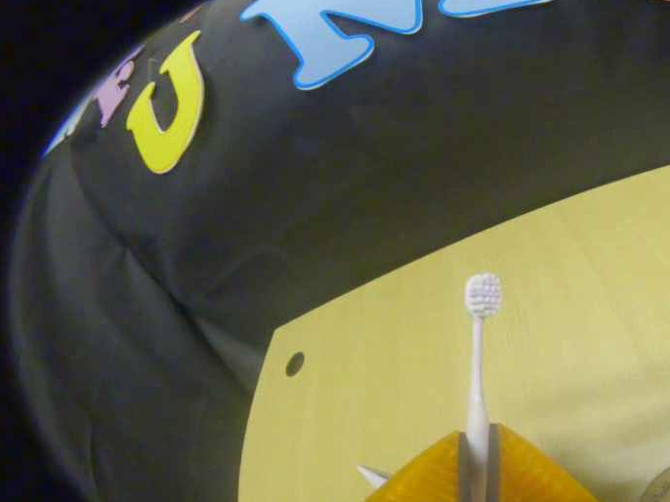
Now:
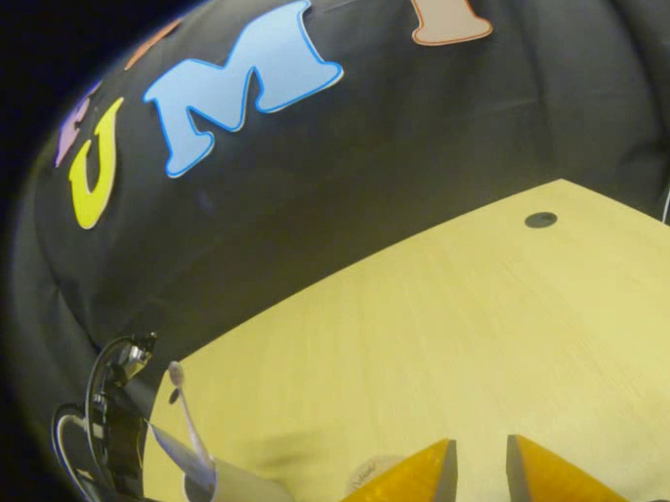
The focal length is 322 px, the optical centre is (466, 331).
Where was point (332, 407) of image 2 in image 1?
[614, 399]
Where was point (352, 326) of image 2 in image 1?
[599, 289]
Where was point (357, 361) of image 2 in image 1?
[630, 338]
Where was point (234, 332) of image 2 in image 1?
[389, 285]
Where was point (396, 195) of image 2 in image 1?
[608, 135]
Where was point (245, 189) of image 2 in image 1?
[421, 108]
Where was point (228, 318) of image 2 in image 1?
[378, 269]
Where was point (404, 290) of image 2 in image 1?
[652, 250]
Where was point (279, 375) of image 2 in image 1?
[503, 349]
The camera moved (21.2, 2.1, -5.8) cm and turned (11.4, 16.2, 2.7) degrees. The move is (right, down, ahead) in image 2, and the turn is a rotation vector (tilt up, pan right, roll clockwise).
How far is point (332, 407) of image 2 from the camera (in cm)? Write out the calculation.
Same point in image 1: (614, 399)
Lens distortion: too large to triangulate
Depth ≈ 33.0 cm
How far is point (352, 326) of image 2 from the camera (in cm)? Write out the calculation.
Same point in image 1: (599, 289)
Lens distortion: too large to triangulate
Depth ≈ 44.0 cm
